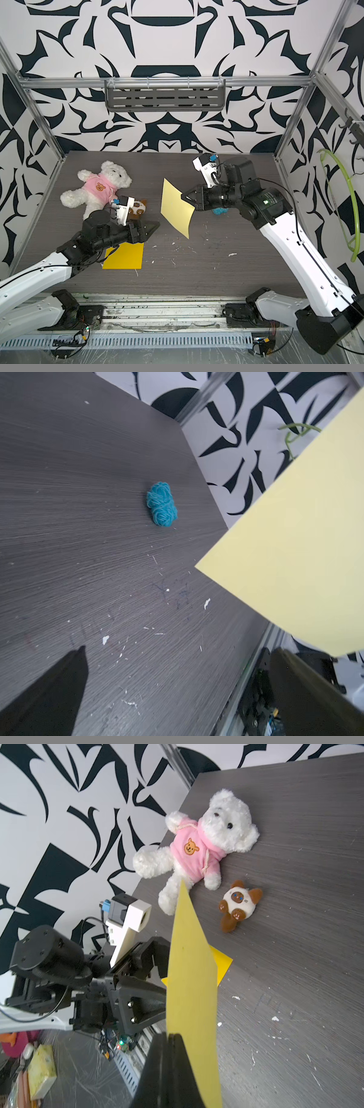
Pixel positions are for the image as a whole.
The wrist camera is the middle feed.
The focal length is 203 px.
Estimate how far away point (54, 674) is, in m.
0.077
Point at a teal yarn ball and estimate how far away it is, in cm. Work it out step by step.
Pixel: (161, 504)
Edges: (154, 484), (167, 526)
Size in the image = √((167 - 154)² + (526 - 484)²) = 44 px
True size ≈ 9.0 cm
Distance = focal length · true size / size in the image = 203 · 9.0 / 44 = 41.5 cm
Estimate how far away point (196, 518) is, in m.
0.563
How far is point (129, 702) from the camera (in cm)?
24.7
